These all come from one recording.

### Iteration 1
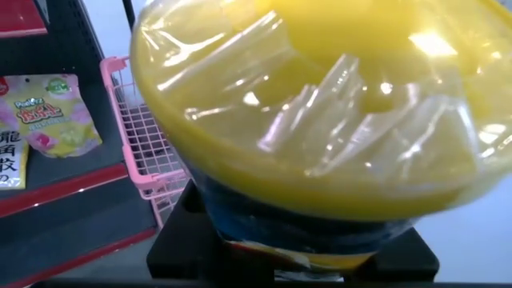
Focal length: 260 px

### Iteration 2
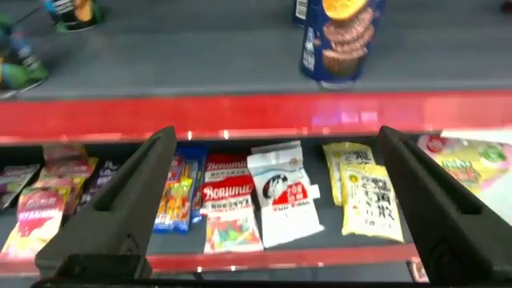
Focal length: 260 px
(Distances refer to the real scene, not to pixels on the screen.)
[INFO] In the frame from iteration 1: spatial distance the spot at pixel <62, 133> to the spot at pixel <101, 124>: 10.9 centimetres
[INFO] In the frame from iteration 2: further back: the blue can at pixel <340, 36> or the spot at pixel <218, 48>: the spot at pixel <218, 48>
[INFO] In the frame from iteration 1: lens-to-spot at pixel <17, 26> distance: 31.4 centimetres
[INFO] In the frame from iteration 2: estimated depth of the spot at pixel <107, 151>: 74.0 centimetres
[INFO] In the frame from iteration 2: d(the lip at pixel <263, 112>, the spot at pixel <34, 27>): 38.7 centimetres
